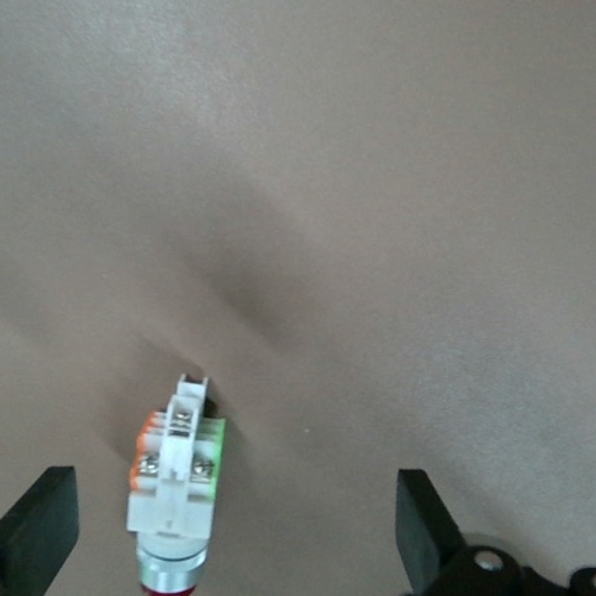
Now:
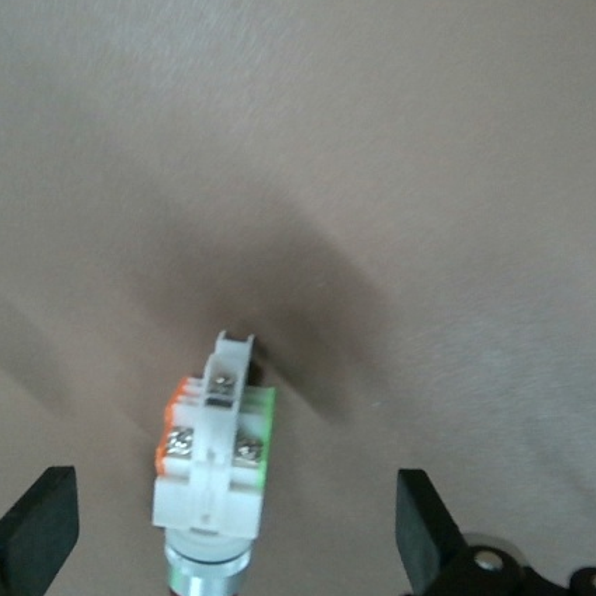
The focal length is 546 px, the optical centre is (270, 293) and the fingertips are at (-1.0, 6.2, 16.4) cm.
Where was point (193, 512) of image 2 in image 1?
[159, 519]
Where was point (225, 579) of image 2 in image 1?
[186, 573]
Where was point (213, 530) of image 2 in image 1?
[175, 533]
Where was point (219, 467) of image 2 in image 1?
[179, 483]
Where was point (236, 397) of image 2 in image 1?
[192, 429]
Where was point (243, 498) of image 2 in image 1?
[199, 507]
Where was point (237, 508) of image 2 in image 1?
[194, 515]
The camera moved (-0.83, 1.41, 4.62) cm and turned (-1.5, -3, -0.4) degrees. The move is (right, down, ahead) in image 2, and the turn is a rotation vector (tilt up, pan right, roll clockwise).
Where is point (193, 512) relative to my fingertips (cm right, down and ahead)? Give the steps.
Same point in image 1: (159, 519)
Lens distortion: small
Without the rotation = (159, 519) rotated by (1.5, 3, 0.4) degrees = (188, 500)
Shift in y = 500 − 512 = -12 px
Pixels from centre = 500 − 293 = 207 px
Depth = (focal length × move down − pixels from centre × move ahead) / shift = (546 × 1.41 − 207 × 4.62) / (-12) = (769.86 − 956.34) / (-12) = -186.48 / (-12) = 15.5 cm
Right of the camera = (x − centre x) × depth / focal length = (193 − 270) × 15.5 / 546 = -2.2 cm
Down from the camera = (y − centre y) × depth / focal length = (512 − 293) × 15.5 / 546 = 6.2 cm
Offset = (right, down, depth) − fingertips = (-2.2, 6.2, 15.5) − (-1.0, 6.2, 16.4) = (-1.2, 0.0, -0.9) cm
Is that point where the fingertips would close? yes
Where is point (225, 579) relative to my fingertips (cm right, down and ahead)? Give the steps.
Same point in image 1: (186, 573)
Lens distortion: small
Without the rotation = (186, 573) rotated by (1.5, 3, 0.4) degrees = (214, 553)
Shift in y = 553 − 579 = -26 px
Pixels from centre = 553 − 293 = 260 px
Depth = (focal length × move down − pixels from centre × move ahead) / shift = (546 × 1.41 − 260 × 4.62) / (-26) = (769.86 − 1201.2) / (-26) = -431.34 / (-26) = 16.6 cm
Right of the camera = (x − centre x) × depth / focal length = (225 − 270) × 16.6 / 546 = -1.4 cm
Down from the camera = (y − centre y) × depth / focal length = (579 − 293) × 16.6 / 546 = 8.7 cm
Offset = (right, down, depth) − fingertips = (-1.4, 8.7, 16.6) − (-1.0, 6.2, 16.4) = (-0.4, 2.5, 0.2) cm
Is that point where the fingertips would close? no
